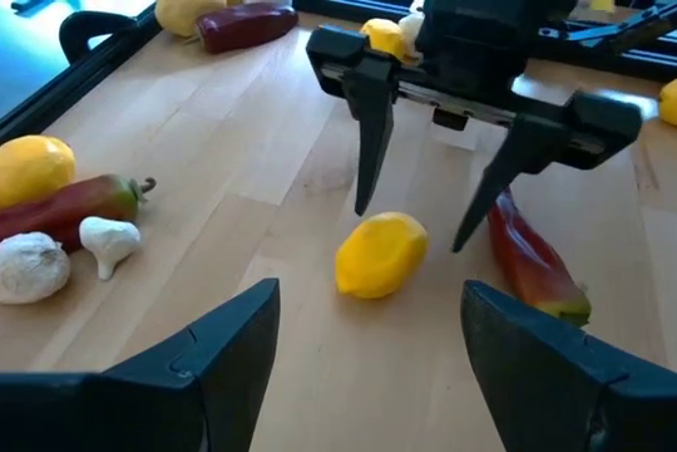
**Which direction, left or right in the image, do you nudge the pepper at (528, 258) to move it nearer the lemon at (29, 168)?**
left

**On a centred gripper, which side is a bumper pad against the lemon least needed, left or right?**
right

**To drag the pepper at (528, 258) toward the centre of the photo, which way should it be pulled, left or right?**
left

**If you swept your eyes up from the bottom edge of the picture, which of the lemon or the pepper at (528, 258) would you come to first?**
the pepper

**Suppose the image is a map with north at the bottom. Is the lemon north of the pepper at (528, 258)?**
no

